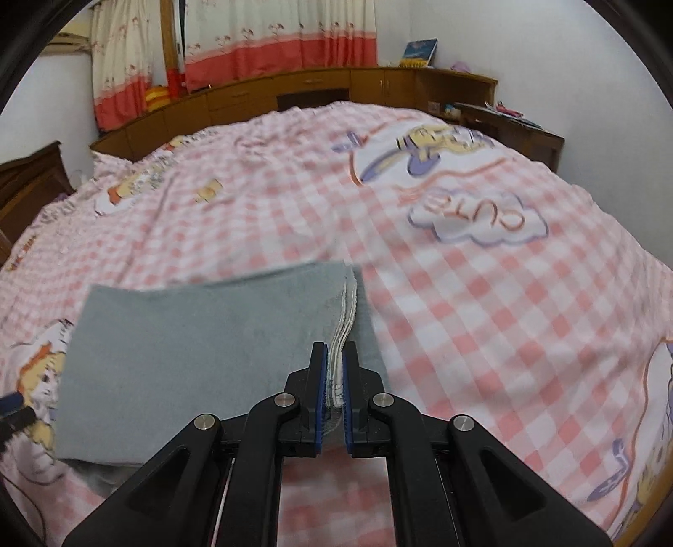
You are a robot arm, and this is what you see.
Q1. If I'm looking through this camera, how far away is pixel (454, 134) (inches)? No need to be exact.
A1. ~13 inches

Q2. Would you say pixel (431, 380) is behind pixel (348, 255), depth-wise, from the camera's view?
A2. no

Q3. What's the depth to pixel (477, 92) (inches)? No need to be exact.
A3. ~48 inches

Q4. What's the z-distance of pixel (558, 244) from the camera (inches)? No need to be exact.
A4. ~7 inches

